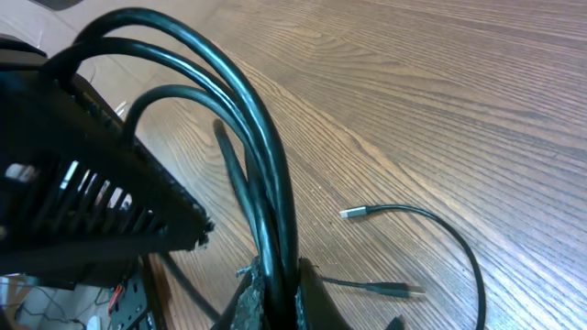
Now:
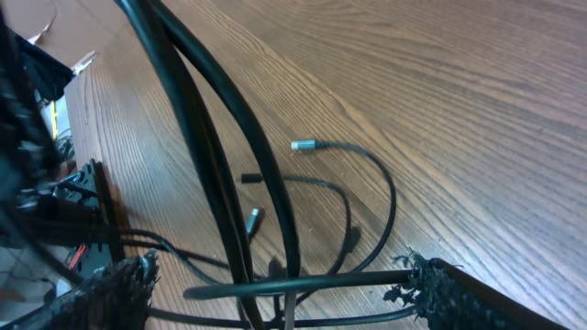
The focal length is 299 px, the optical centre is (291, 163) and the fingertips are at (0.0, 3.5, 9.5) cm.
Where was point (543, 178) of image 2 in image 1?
[562, 204]
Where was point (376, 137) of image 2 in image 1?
[393, 170]
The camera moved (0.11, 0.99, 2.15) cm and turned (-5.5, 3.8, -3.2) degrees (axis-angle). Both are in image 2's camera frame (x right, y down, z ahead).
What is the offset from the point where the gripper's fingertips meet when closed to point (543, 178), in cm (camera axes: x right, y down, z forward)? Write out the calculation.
Match in image 1: (562, 204)
Lens distortion: small
Corrected for the turn = (562, 204) rotated by (5.5, -3.8, 3.2) degrees = (524, 187)
Disparity in x = 524 − 543 = -19 px
Pixels from centre = 524 − 291 = 233 px
Depth = (focal length × move right − pixels from centre × move ahead) / disparity = (299 × 0.11 − 233 × 2.15) / (-19) = (32.89 − 500.95) / (-19) = -468.06 / (-19) = 24.6 cm
Right of the camera ≈ 21.0 cm
Down from the camera ≈ 1.2 cm
Offset = (right, down, depth) − fingertips = (21.0, 1.2, 24.6) − (0.0, 3.5, 9.5) = (21.0, -2.3, 15.1) cm
Between the fingers? no
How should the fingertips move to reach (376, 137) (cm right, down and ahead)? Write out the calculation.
Match in image 1: (393, 170)
Lens distortion: small
Corrected for the turn = (393, 170) rotated by (5.5, -3.8, 3.2) degrees = (372, 146)
Disparity in y = 146 − 137 = 9 px, too small to triangulate
Depth ≈ 32.9 cm
Right of the camera = (x − centre x) × depth / focal length = (376 − 291) × 32.9 / 299 = 9.4 cm
Down from the camera = (y − centre y) × depth / focal length = (137 − 163) × 32.9 / 299 = -2.9 cm
Offset = (right, down, depth) − fingertips = (9.4, -2.9, 32.9) − (0.0, 3.5, 9.5) = (9.4, -6.4, 23.4) cm
Between the fingers? no
